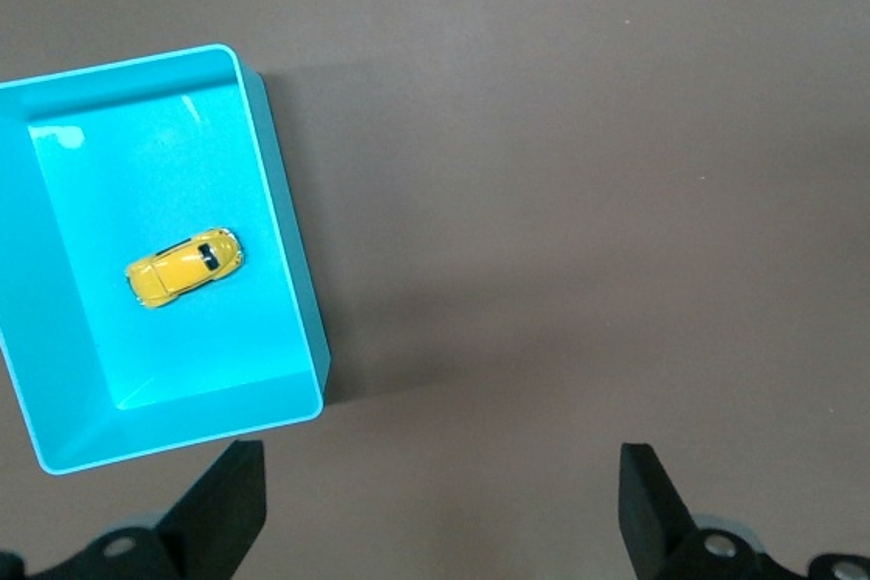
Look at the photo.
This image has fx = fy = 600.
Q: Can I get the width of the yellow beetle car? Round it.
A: 4 cm
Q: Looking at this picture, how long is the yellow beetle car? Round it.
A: 11 cm
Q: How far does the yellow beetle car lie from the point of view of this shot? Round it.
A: 55 cm
